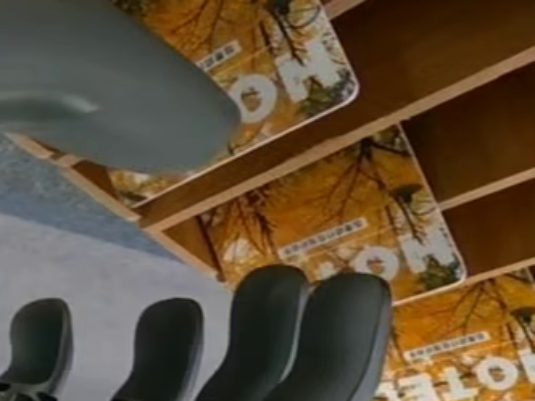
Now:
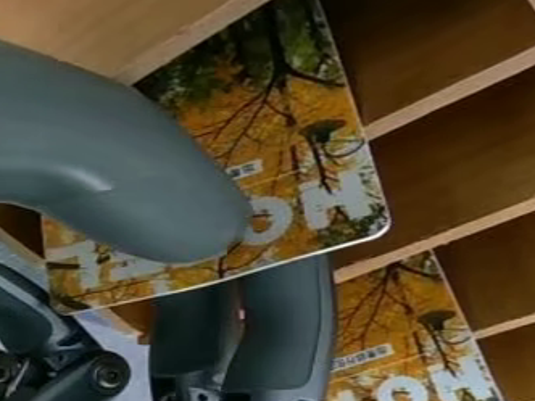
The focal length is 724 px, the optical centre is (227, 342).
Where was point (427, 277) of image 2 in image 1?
[397, 154]
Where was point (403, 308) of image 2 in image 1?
[376, 183]
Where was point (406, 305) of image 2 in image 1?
[379, 180]
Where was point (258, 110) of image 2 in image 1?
out of view
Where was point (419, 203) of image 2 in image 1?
[387, 80]
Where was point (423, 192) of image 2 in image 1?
[387, 70]
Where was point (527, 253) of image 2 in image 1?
[489, 127]
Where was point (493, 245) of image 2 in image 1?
[459, 121]
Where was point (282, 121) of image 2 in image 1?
out of view
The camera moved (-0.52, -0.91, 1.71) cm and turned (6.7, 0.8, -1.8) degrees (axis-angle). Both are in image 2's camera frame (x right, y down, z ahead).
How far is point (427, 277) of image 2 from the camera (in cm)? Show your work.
In image 1: (397, 154)
Lens distortion: small
Without the rotation = (397, 154) rotated by (-6.7, -0.8, 1.8) degrees = (387, 248)
Shift in x = 387 - 427 = -40 px
Pixels from centre = 387 - 227 = 160 px
Depth = (focal length * move right - pixels from centre * move ahead) / shift = (724 * (-0.52) - 160 * 1.71) / (-40) = (-376.48 - 273.6) / (-40) = -650.08 / (-40) = 16.3 cm
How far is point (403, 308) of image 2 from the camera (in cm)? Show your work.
In image 1: (376, 183)
Lens distortion: small
Without the rotation = (376, 183) rotated by (-6.7, -0.8, 1.8) degrees = (366, 275)
Shift in x = 366 - 403 = -37 px
Pixels from centre = 366 - 227 = 139 px
Depth = (focal length * move right - pixels from centre * move ahead) / shift = (724 * (-0.52) - 139 * 1.71) / (-37) = (-376.48 - 237.69) / (-37) = -614.17 / (-37) = 16.6 cm
